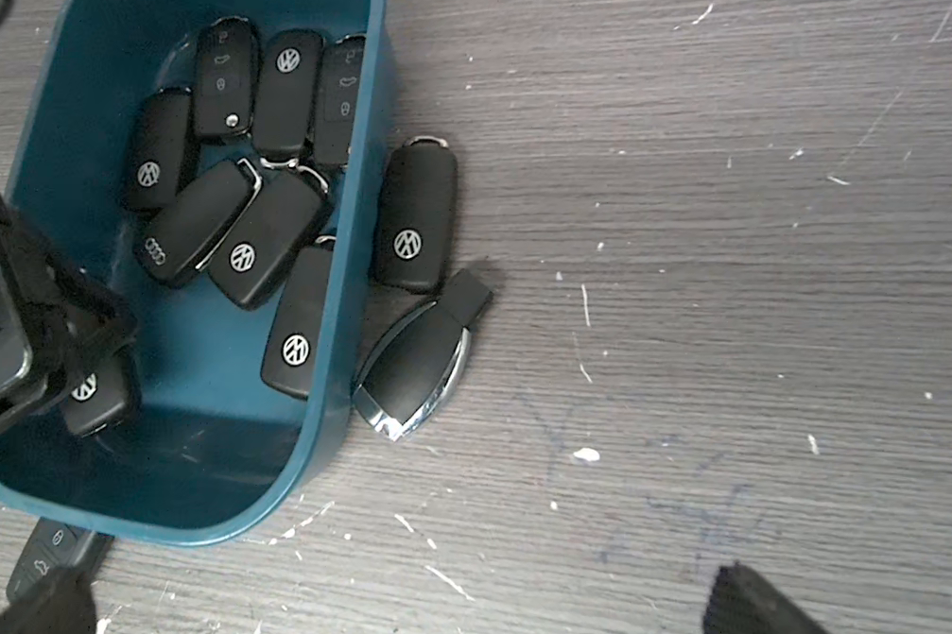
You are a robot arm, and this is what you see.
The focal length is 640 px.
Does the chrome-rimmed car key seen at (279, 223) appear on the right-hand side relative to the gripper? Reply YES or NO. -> NO
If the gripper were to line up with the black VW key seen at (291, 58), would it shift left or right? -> left
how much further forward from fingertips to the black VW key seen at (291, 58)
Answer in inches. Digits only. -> 10.1
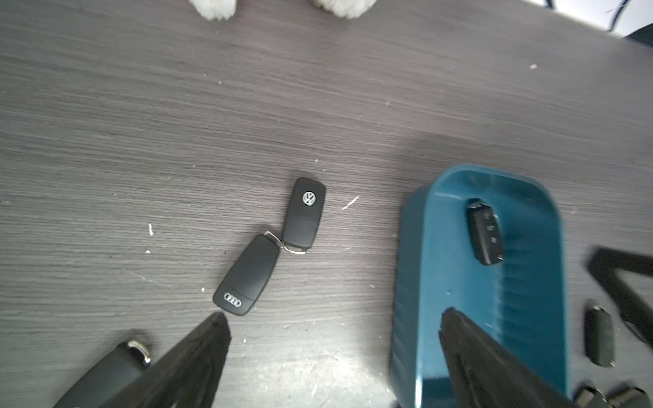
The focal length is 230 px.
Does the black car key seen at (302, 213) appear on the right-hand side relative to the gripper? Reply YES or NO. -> NO
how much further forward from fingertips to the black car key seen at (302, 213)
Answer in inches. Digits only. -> 5.1
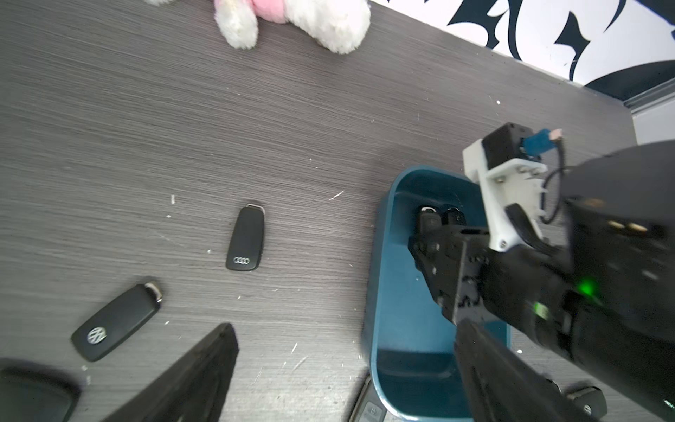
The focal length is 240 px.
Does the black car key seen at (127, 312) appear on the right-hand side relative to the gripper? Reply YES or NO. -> NO
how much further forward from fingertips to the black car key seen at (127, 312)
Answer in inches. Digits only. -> 3.6
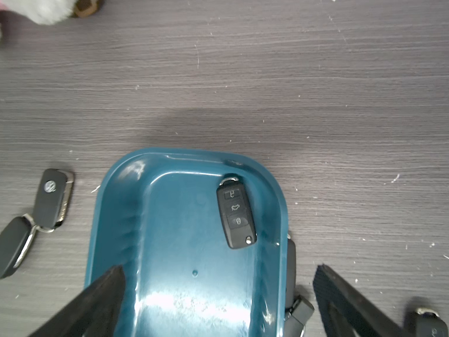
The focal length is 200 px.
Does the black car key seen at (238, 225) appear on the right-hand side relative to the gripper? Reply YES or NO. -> YES
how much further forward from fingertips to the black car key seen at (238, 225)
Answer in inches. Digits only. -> 3.6
